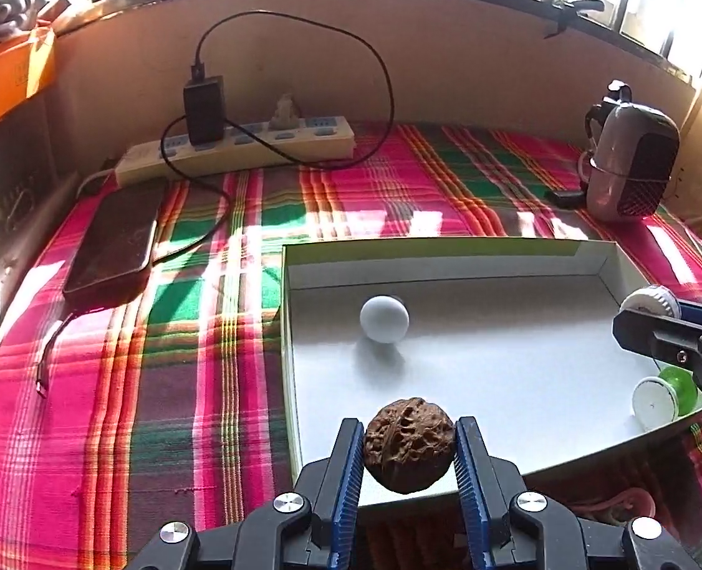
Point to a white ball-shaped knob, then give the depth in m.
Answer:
(384,318), 0.198 m

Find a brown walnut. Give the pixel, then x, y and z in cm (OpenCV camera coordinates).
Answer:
[408, 445], at (1.6, 4.6, 10.2)

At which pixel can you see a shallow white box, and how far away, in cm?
(444, 247), 23.0 cm

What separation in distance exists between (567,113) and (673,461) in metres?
0.542

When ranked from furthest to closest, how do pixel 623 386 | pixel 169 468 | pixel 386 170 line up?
pixel 386 170 > pixel 623 386 > pixel 169 468

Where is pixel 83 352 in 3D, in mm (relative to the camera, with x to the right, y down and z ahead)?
(-173, 36, 200)

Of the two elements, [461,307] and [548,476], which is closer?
[548,476]

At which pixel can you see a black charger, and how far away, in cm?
[204, 109], 34.5 cm

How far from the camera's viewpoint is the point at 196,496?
0.476ft

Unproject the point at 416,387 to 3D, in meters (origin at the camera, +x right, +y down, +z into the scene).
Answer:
(0.033, 0.052, 0.189)

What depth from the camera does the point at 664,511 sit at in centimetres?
12.6

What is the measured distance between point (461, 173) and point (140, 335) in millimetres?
335

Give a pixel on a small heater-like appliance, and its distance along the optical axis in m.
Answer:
(634, 163), 0.277 m

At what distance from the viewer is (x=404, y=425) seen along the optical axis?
4.24 inches

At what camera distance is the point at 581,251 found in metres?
0.242

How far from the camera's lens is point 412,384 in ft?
0.624

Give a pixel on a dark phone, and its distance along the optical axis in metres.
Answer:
(115, 247), 0.257 metres

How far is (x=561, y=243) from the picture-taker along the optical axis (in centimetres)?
23.4

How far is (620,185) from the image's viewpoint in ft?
0.965

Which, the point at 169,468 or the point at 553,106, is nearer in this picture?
the point at 169,468

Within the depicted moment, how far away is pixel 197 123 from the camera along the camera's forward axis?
1.154 ft

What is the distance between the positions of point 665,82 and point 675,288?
1.629 ft

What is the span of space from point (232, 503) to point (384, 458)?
8.7 cm
